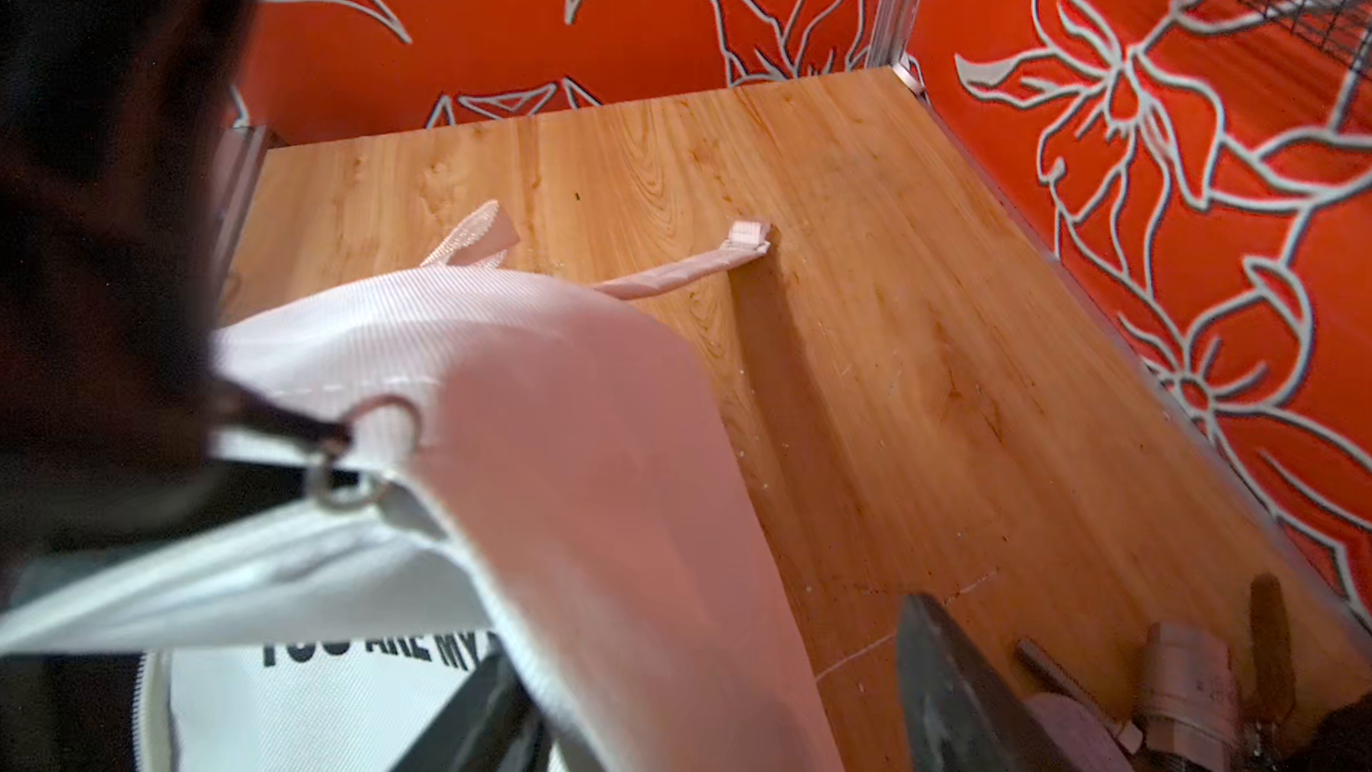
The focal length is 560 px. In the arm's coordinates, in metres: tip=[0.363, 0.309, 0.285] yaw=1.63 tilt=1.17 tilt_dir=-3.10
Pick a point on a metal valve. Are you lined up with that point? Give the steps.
Metal valve: pixel (1185, 675)
Going straight down, the gripper lands at: (699, 757)
Gap right in the picture ≈ 0.253 m
Gap up in the picture ≈ 0.029 m
Picture right, in the arm's axes = (cos(yaw), sin(yaw)) = (cos(1.63), sin(1.63)) = (-0.059, 0.998)
Picture up, in the arm's axes = (-sin(yaw), cos(yaw)) = (-0.998, -0.059)
Move = gap right * picture right + gap up * picture up = 0.253 * (-0.059, 0.998) + 0.029 * (-0.998, -0.059) = (-0.044, 0.251) m
Goal = tip + move = (0.363, 0.309) + (-0.044, 0.251) = (0.319, 0.560) m
Distance to move = sqrt((-0.044)^2 + 0.251^2) = 0.255 m
Lined up (within 0.02 m)? 0.255 >= 0.02, so no
